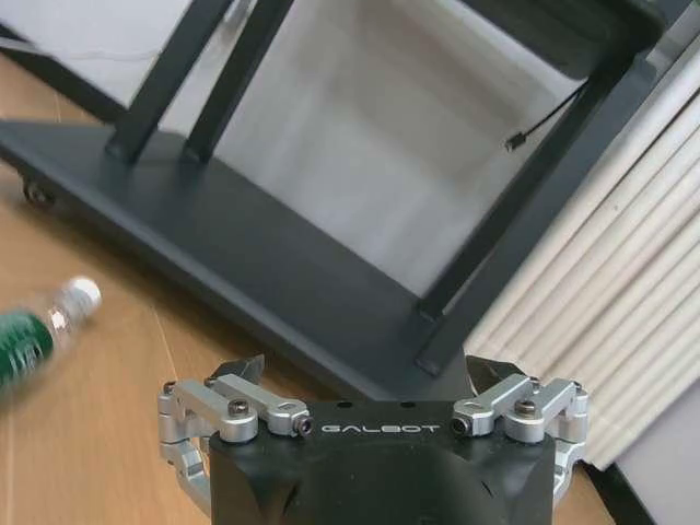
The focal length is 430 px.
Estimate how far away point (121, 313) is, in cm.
47.8
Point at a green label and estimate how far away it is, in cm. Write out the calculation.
Position in the image: (25, 336)
Edge pixels: (26, 312), (26, 375)
Apparent span = 375 - 312 = 63 px
True span ≈ 4.8 cm
Depth = focal length × true span / apparent span = 430 × 4.8 / 63 = 32.8 cm
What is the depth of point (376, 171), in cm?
86.6
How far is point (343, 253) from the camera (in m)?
0.823
